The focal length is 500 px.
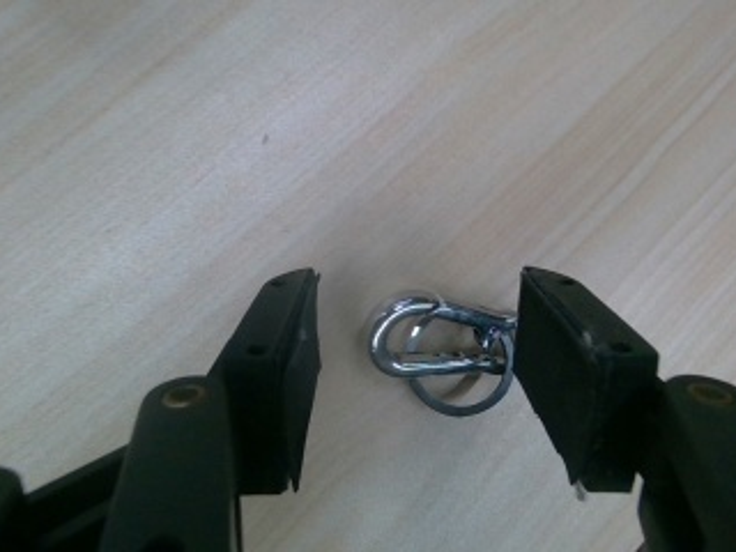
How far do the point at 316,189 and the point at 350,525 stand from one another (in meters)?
0.091

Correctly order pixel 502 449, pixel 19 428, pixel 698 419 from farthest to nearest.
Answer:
1. pixel 502 449
2. pixel 19 428
3. pixel 698 419

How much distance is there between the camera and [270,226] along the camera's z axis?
13.1 cm

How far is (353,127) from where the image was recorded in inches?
5.35

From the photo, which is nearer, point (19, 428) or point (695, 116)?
point (19, 428)

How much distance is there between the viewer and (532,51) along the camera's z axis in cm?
14.8

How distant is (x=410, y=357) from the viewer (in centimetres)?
13.2

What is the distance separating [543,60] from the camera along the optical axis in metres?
0.149

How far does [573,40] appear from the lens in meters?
0.151

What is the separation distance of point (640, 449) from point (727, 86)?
0.487 feet

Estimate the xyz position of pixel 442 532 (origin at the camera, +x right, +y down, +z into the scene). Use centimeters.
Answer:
(2.1, 7.2, 14.0)

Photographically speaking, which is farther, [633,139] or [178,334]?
[633,139]

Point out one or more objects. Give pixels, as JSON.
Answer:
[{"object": "key ring", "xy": [445, 350]}]

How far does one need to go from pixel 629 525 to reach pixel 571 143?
11.8 cm

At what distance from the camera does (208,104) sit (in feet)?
0.419

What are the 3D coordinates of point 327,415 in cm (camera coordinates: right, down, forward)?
(-1.1, 3.7, 13.3)

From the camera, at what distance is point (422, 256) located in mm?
139

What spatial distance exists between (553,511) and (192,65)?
16.0 centimetres
